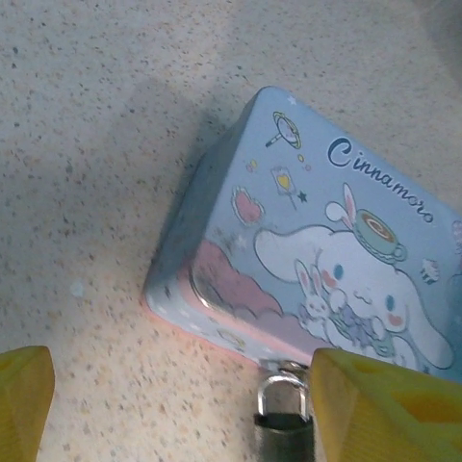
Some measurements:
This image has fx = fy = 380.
Q1. How far is the pale blue-grey tin box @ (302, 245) from where the fingertips are?
A1. 10.5 cm

Q2. The padlock: lateral and vertical shift needed to align the TCP?
A2. right: 5.4 cm / down: 10.8 cm

Q3. Is the cartoon bunny @ (374, 303) sitting left or right of the fingertips?
A3. right

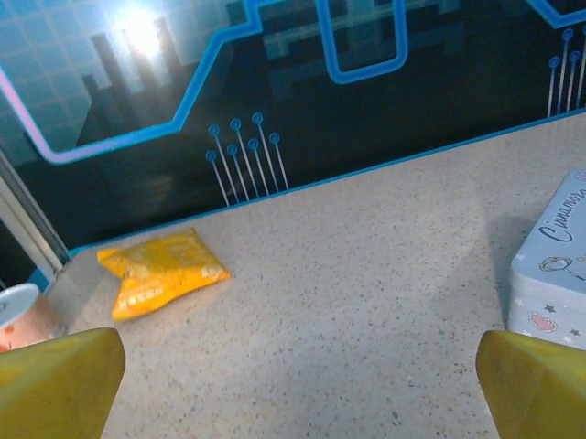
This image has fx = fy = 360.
Q4. How far is the yellow snack packet from where the fingertips are?
A4. 35.3 cm

Q5. Is the small can @ (29, 320) sitting left or right of the fingertips?
A5. left

